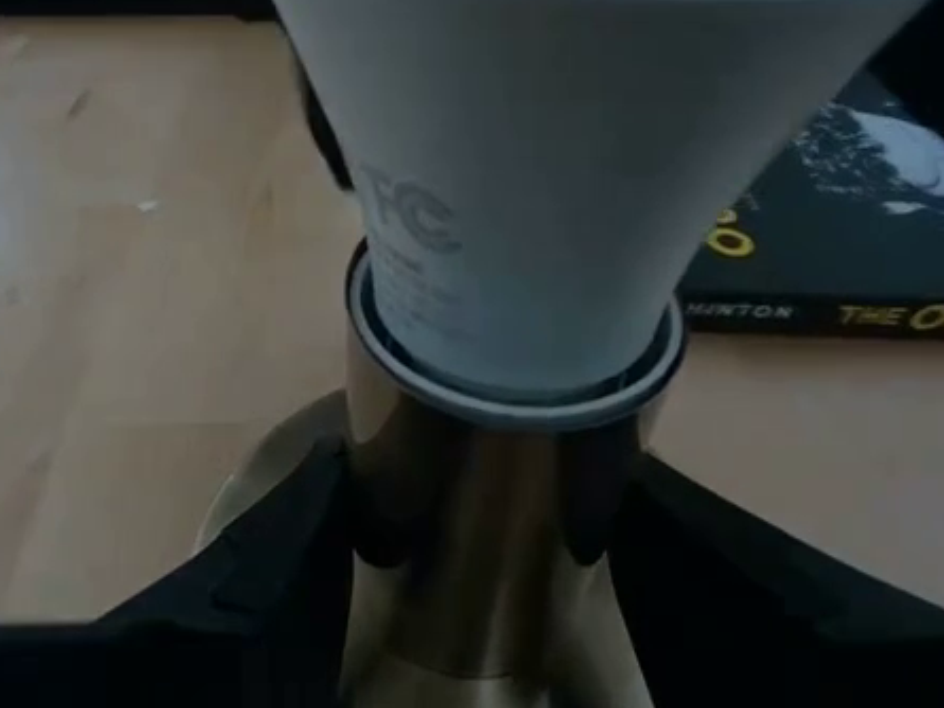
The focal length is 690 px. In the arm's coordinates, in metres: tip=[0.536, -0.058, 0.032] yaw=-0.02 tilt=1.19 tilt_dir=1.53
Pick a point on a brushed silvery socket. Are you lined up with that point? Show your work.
Brushed silvery socket: pixel (474, 543)
Going straight down, the gripper lands at: (462, 584)
Offset right in the picture: about -0.004 m
Offset up in the picture: about -0.023 m, ignoring height (the point only appears above the landing spot because of the viewpoint)
Picture right, in the arm's axes = (cos(yaw), sin(yaw)) = (cos(-0.02), sin(-0.02)) = (1.000, -0.020)
Picture up, in the arm's axes = (-sin(yaw), cos(yaw)) = (0.020, 1.000)
Move = offset right * picture right + offset up * picture up = -0.004 * (1.000, -0.020) + (-0.023) * (0.020, 1.000) = (-0.004, -0.023) m
New position = tip + move = (0.536, -0.058) + (-0.004, -0.023) = (0.532, -0.081) m
Length of the move = sqrt((-0.004)^2 + (-0.023)^2) = 0.023 m
Lined up (within 0.02 m)? 0.023 >= 0.02, so no
